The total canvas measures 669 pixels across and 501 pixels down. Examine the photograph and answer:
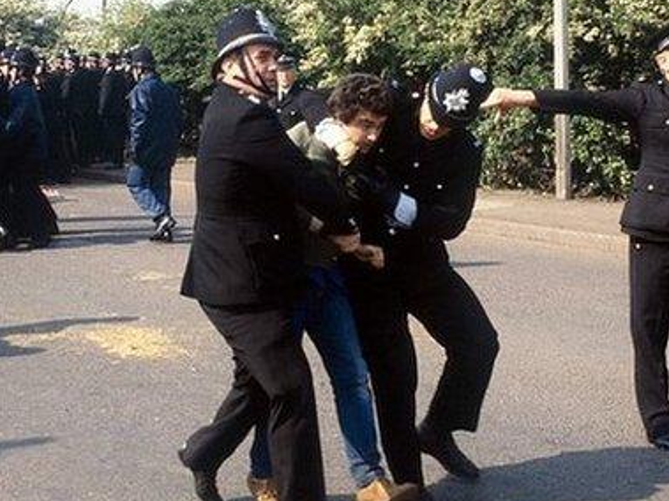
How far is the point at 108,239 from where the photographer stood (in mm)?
15113

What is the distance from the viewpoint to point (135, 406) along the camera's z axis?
7.83m

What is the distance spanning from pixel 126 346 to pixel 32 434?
2098 millimetres

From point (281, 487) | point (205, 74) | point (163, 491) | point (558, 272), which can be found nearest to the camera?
point (281, 487)

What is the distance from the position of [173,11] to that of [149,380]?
1913 cm

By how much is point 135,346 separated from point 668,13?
928 centimetres

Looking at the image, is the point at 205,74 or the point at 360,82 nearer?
the point at 360,82

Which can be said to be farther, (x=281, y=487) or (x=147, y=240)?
(x=147, y=240)

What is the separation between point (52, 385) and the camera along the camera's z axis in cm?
845

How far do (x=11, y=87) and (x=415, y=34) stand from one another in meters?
6.05

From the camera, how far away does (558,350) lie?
9118 mm

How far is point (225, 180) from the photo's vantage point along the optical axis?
516 centimetres

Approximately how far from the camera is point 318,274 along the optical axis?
5636 millimetres

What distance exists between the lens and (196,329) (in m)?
9.93

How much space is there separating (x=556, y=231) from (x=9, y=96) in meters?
5.40

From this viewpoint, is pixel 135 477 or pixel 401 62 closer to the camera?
pixel 135 477

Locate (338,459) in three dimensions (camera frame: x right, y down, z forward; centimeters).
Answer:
(2, 93, 674)

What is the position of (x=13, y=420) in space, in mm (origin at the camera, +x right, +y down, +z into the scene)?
(-1631, 865, 7663)

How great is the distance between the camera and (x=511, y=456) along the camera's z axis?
6751mm

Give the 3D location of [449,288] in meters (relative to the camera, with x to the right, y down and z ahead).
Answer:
(0.46, 0.15, 6.04)

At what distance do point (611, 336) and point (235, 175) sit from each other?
4950 millimetres

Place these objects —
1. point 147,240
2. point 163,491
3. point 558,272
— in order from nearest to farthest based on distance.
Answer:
1. point 163,491
2. point 558,272
3. point 147,240

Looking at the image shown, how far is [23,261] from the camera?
13572 mm
